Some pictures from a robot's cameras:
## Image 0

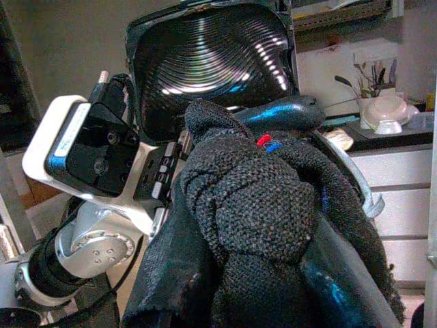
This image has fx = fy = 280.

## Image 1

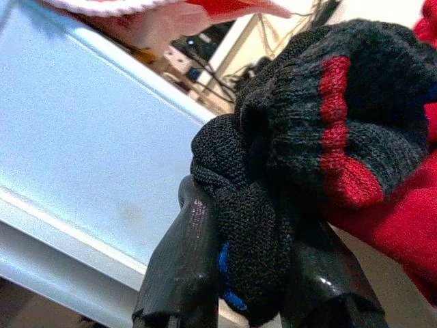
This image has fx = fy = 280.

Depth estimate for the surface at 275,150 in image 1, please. 6.3 cm.
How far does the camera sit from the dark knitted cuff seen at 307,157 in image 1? 5.8 cm.
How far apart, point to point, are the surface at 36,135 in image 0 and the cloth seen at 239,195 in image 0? 12.0 cm.
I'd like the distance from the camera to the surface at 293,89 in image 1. 5.9 cm.
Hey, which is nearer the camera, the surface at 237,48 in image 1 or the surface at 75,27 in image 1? The surface at 75,27 in image 1.
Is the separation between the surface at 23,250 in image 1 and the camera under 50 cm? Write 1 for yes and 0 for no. 1
